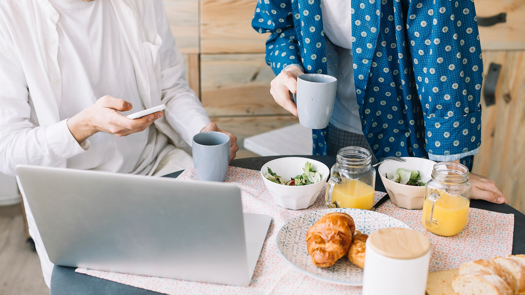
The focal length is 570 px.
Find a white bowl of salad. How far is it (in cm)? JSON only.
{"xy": [294, 181], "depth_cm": 109.5}
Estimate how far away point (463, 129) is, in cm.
120.4
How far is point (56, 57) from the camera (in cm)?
129.3
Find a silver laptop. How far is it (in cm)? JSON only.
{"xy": [144, 223], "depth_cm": 83.5}
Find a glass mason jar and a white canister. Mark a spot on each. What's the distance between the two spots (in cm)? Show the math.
Glass mason jar: at (446, 199), depth ≈ 99.4 cm
White canister: at (396, 262), depth ≈ 76.1 cm
Offset in the image plane ≈ 15.6 cm
Depth offset = 99.4 - 76.1 = 23.3 cm
Straight-line distance = √(offset in the image plane² + depth offset²) = √(15.6² + 23.3²) = 28.0 cm
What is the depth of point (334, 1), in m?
1.348
